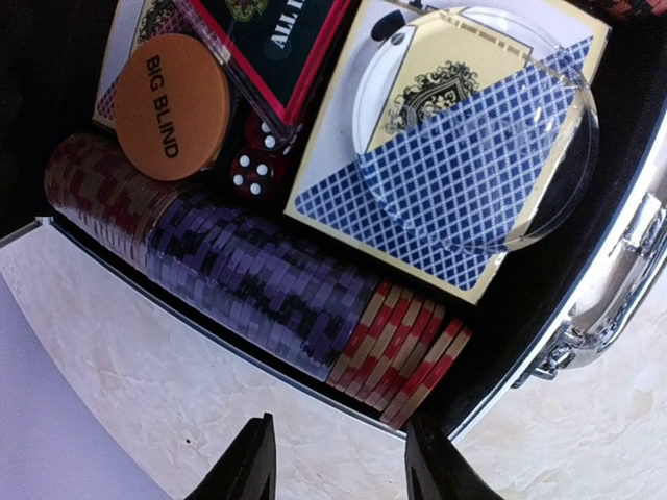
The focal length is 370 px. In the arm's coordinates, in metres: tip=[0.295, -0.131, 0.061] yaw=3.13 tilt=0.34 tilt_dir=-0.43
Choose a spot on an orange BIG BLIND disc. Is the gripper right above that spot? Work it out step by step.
Orange BIG BLIND disc: pixel (172, 91)
Where the gripper would land: (352, 401)
Offset right in the picture ≈ -0.057 m
Offset up in the picture ≈ 0.095 m
Picture right, in the arm's axes = (cos(yaw), sin(yaw)) = (cos(3.13), sin(3.13)) = (-1.000, 0.012)
Picture up, in the arm's axes = (-sin(yaw), cos(yaw)) = (-0.012, -1.000)
Move = offset right × picture right + offset up × picture up = -0.057 × (-1.000, 0.012) + 0.095 × (-0.012, -1.000) = (0.056, -0.096) m
New position = tip + move = (0.295, -0.131) + (0.056, -0.096) = (0.351, -0.227) m
Length of the move = √(0.056² + (-0.096)²) = 0.111 m
Lined up (within 0.02 m)? 0.111 ≥ 0.02, so no
